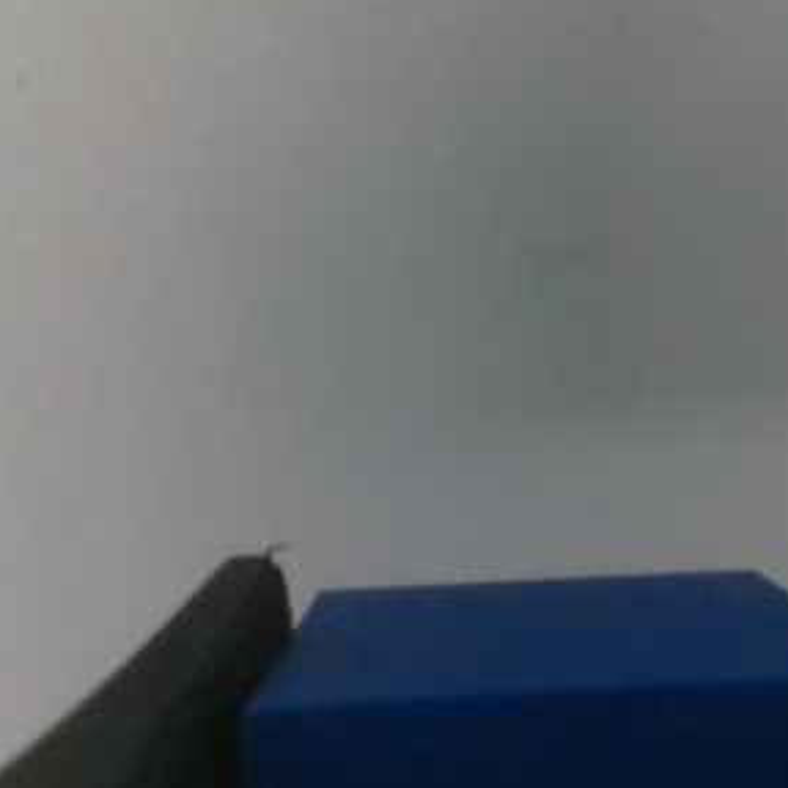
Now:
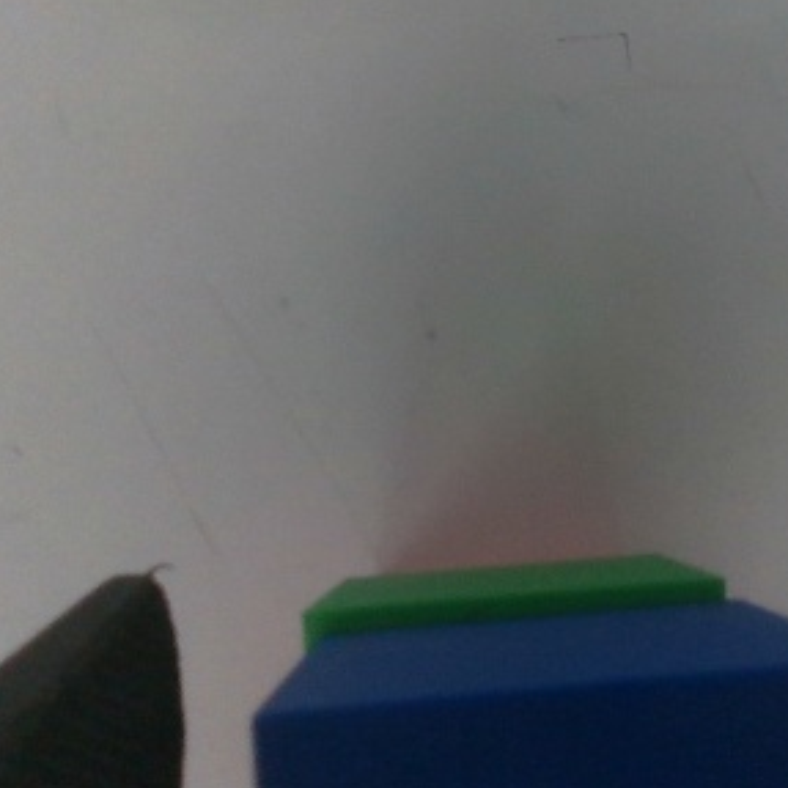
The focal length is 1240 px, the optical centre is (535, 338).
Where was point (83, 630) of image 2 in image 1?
on the gripper
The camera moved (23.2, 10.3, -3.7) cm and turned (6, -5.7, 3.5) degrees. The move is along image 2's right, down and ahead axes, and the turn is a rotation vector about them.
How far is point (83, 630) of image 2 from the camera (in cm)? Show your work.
Match in image 1: it moves with the camera, so can't triangulate
Depth ≈ 10.1 cm
